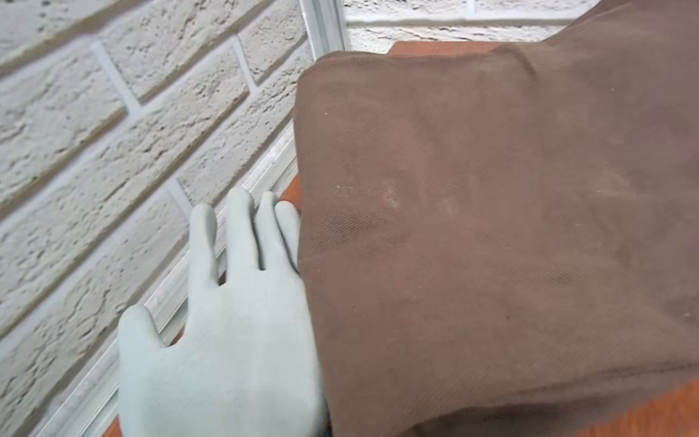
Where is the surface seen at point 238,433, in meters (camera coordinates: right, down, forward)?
(-0.044, 0.081, 0.147)

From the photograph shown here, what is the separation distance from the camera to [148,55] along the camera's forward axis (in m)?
0.284

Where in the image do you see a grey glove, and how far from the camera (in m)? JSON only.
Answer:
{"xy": [219, 373], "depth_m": 0.168}

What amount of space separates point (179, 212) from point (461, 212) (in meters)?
0.226

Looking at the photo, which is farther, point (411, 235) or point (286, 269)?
point (286, 269)

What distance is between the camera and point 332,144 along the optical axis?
0.749 feet

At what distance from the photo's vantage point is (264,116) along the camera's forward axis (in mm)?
394

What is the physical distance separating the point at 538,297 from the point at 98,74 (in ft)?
0.899

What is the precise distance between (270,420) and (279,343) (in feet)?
0.109

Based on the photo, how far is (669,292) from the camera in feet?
0.479

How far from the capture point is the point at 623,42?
0.766 ft

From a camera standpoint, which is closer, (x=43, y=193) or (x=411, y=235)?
(x=411, y=235)

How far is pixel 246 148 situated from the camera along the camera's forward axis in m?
0.375

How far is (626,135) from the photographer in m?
0.206

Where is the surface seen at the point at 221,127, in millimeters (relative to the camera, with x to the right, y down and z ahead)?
(-106, -69, 348)

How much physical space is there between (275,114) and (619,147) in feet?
1.014

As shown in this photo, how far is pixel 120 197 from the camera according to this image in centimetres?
27.3

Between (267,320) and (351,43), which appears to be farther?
(351,43)
